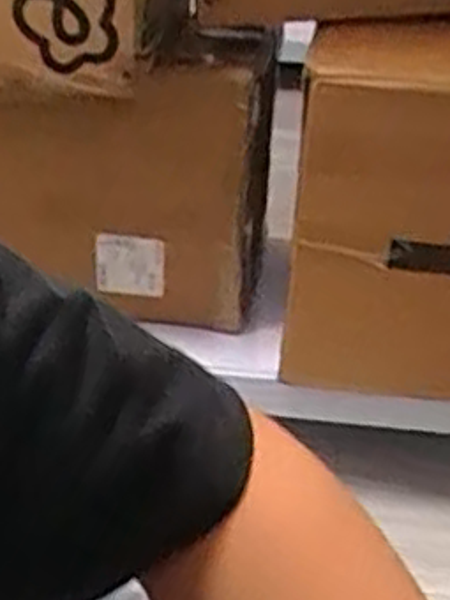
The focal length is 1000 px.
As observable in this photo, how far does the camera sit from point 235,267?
1164mm

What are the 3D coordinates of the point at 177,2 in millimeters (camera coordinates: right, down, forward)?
(-59, -356, 1235)

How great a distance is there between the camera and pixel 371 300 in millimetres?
1076

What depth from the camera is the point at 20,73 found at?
3.323ft

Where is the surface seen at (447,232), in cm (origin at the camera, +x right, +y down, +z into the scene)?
(21.9, -6.6, 101.5)

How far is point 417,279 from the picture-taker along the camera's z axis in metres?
1.022

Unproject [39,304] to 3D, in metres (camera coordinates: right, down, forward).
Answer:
(-0.053, 0.001, 0.283)

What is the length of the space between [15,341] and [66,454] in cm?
3.6

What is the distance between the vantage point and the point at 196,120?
3.647 ft

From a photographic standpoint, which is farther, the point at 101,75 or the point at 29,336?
the point at 101,75

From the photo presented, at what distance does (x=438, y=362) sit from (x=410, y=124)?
0.248m

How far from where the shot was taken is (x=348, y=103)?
104.1 centimetres

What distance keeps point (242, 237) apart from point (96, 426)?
0.877 meters

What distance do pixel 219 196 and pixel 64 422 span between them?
87.3 cm

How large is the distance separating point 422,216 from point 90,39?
14.64 inches

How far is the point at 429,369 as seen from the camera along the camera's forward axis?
1078 mm

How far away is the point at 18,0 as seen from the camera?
3.224ft

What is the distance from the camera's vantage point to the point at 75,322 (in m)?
0.289

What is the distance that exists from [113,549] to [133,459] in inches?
1.10
